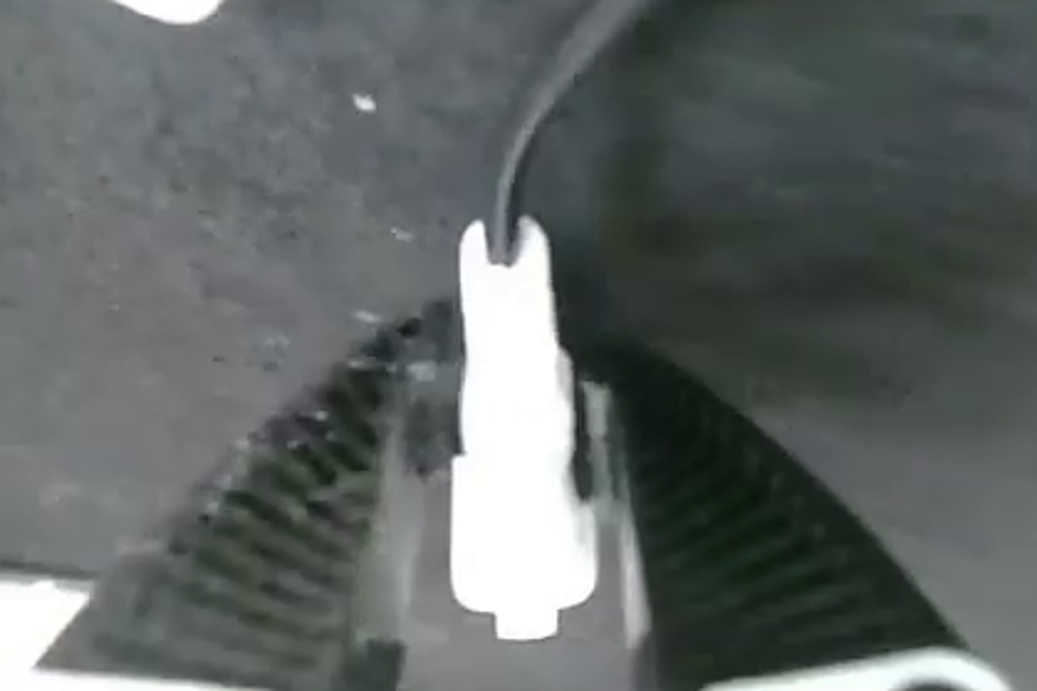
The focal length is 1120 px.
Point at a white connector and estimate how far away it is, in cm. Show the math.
Pixel: (525, 536)
Edge pixels: (524, 219), (524, 640)
Apparent size = 640 − 219 = 421 px
Real size ≈ 4.7 cm
Depth = focal length × real size / apparent size = 1120 × 4.7 / 421 = 12.5 cm
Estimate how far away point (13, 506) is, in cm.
19.2
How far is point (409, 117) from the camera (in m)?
0.111
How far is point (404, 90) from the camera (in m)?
0.108
